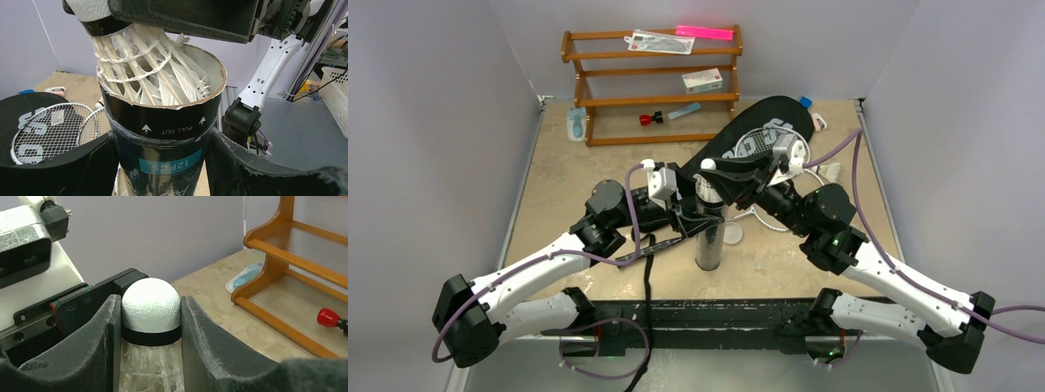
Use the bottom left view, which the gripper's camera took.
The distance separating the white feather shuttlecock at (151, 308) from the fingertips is 18 mm.
